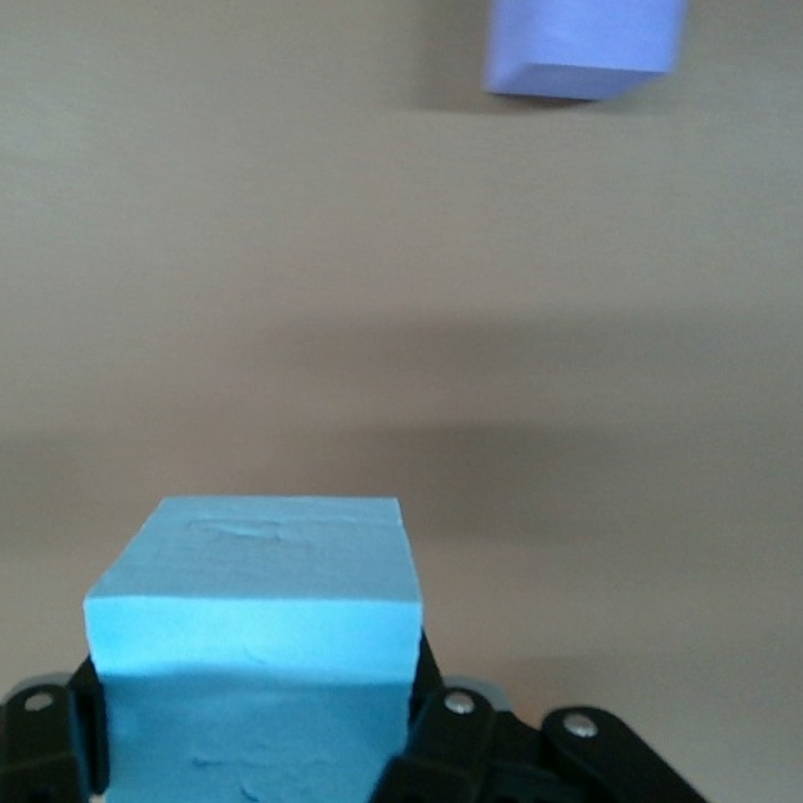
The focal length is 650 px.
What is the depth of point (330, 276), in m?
0.340
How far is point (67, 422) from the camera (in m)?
0.356
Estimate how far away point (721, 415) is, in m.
0.367
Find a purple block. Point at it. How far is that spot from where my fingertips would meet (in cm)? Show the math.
Where the fingertips would meet: pixel (274, 639), depth ≈ 16.4 cm
Purple block: pixel (556, 49), depth ≈ 26.1 cm
Forward = object depth - fingertip depth = 26.1 - 16.4 = 9.7 cm
Right of the fingertips ≈ 10.8 cm
Down from the fingertips ≈ -20.4 cm
Total distance = √(forward² + right² + down²) = √(9.7² + 10.8² + (-20.4)²) = 25.0 cm
